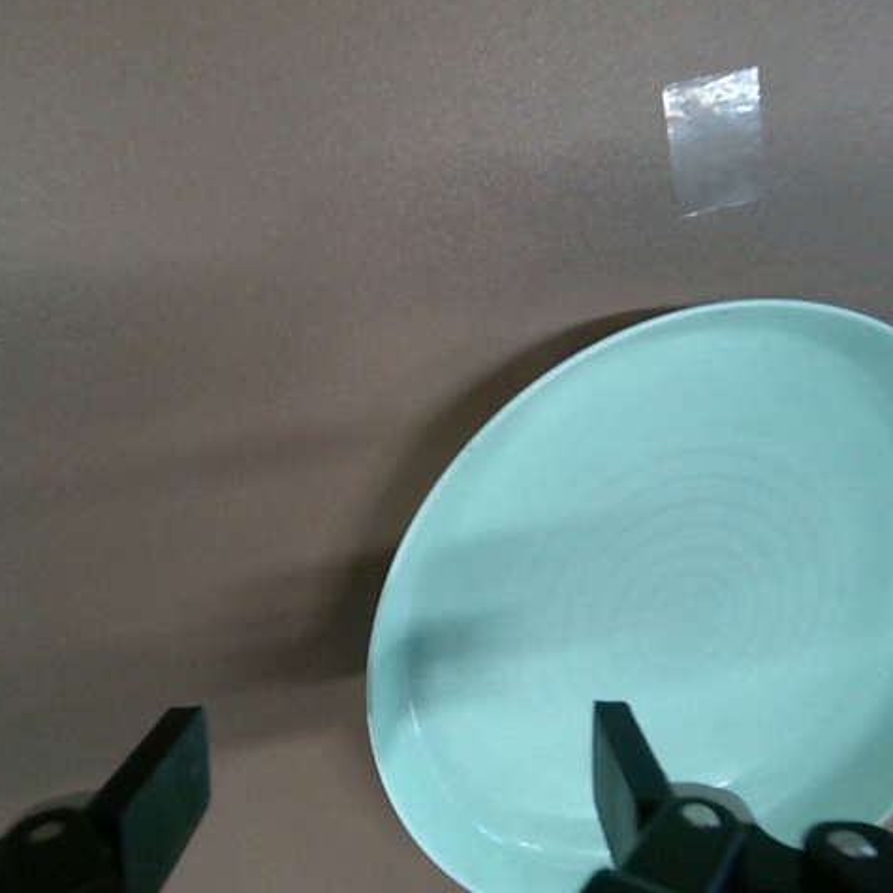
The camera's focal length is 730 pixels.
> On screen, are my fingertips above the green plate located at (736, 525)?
no
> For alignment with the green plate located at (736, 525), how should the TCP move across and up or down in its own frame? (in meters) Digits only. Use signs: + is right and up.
(+0.090, +0.038)
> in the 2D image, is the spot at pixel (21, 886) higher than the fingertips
no
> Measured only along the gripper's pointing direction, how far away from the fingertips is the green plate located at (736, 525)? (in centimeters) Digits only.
4.1
